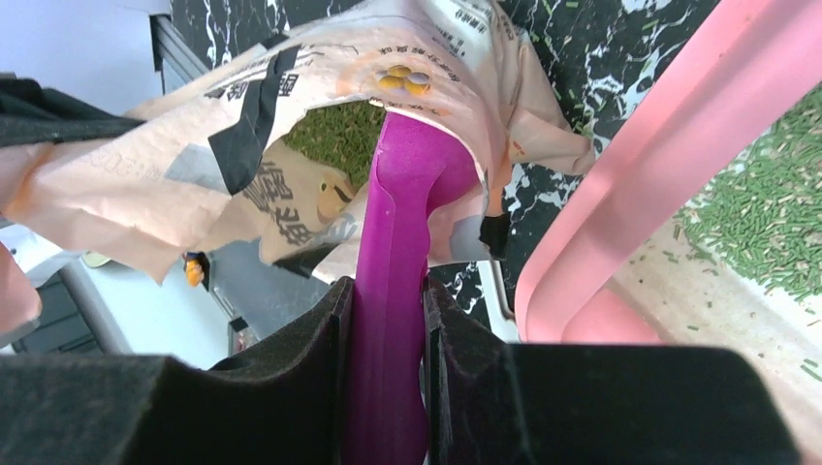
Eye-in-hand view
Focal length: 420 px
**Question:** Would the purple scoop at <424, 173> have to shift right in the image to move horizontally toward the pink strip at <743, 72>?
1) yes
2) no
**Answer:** 1

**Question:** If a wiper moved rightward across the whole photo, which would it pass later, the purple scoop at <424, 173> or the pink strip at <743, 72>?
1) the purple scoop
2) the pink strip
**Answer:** 2

